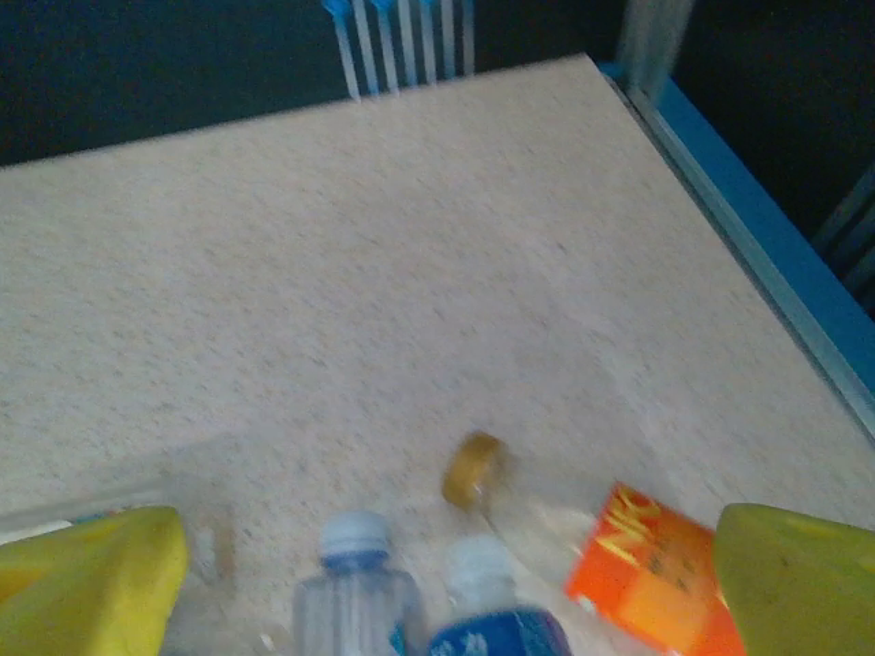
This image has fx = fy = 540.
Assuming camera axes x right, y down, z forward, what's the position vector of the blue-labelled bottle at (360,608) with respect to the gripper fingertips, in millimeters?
-36, 86, 141
